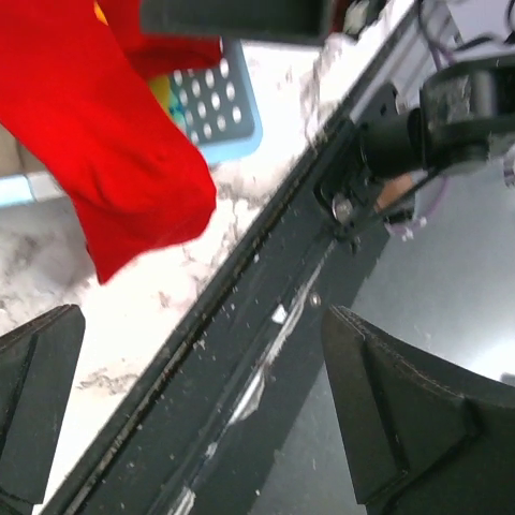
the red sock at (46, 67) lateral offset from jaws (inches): left: 3.1
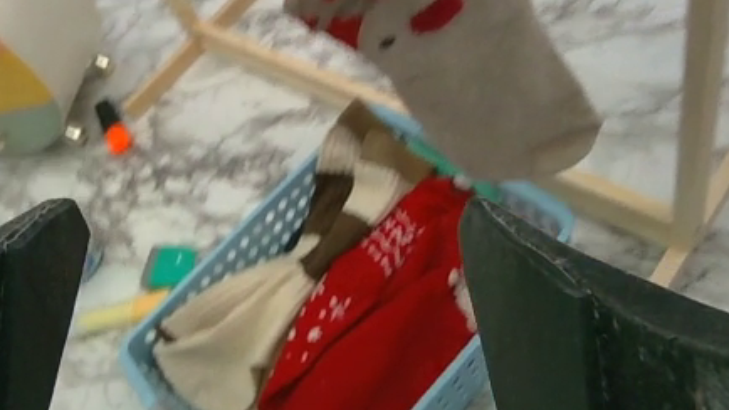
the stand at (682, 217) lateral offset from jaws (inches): right: 10.3
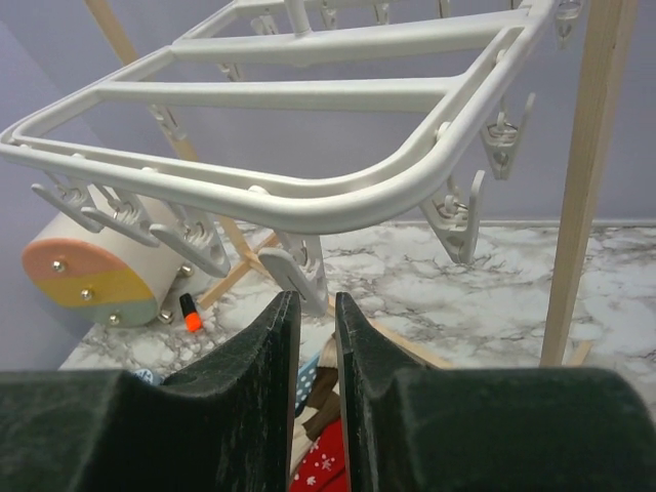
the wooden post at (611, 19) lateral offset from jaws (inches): right: 4.6
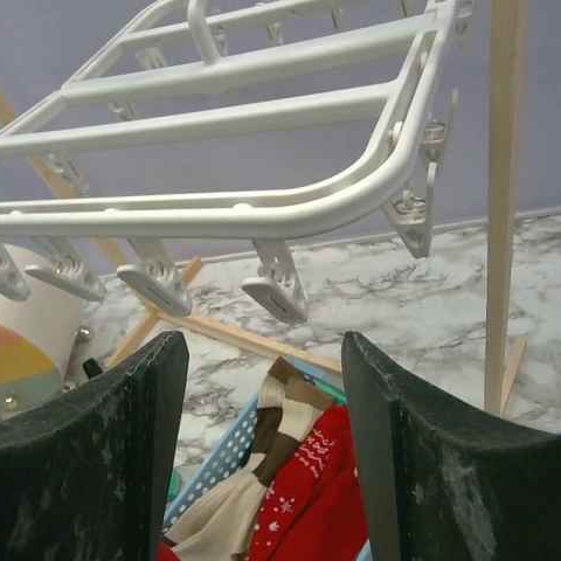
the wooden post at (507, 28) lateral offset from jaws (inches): right: 4.4
